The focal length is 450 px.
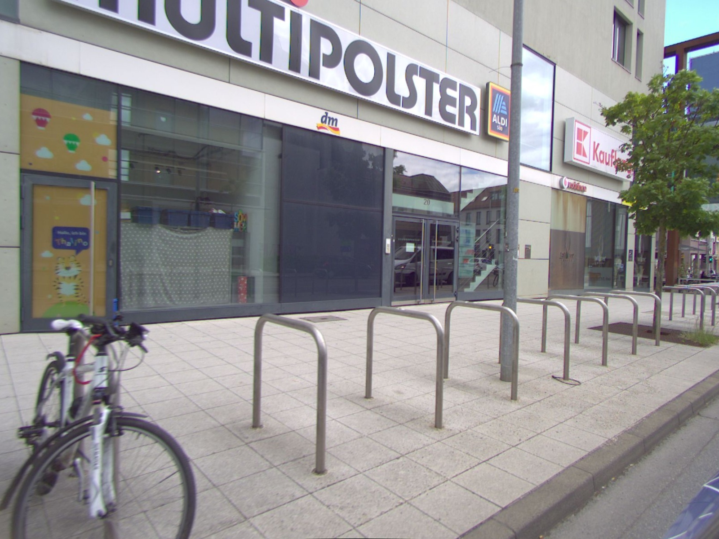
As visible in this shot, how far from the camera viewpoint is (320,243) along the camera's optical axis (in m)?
9.42

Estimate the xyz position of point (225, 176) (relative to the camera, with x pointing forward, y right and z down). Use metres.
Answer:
(10.11, -3.04, -2.03)

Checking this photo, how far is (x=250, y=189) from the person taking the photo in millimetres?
9190

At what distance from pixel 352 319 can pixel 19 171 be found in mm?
5665

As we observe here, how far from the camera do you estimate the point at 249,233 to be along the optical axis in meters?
9.31

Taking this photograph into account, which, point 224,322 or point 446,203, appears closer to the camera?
point 224,322

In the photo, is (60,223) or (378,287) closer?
(60,223)

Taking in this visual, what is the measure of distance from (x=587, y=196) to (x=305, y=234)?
13.2m

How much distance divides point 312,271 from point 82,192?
14.3 feet

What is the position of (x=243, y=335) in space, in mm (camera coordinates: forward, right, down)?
(6678, -1731, 947)

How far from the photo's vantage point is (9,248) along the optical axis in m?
6.09

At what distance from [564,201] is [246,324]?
13.2m

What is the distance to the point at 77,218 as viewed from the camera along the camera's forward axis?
6.46 meters

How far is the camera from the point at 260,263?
8.90 metres

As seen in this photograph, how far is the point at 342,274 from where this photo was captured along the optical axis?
389 inches

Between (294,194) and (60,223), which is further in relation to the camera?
(294,194)

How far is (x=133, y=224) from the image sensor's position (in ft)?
25.0

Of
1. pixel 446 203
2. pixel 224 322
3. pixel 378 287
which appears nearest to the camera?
pixel 224 322

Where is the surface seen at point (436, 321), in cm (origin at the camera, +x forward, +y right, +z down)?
(879, 152, 99)

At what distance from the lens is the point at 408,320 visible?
348 inches

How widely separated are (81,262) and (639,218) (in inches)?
402

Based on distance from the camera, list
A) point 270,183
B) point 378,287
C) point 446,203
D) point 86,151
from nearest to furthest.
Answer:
point 86,151
point 270,183
point 378,287
point 446,203

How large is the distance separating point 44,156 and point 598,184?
18394mm
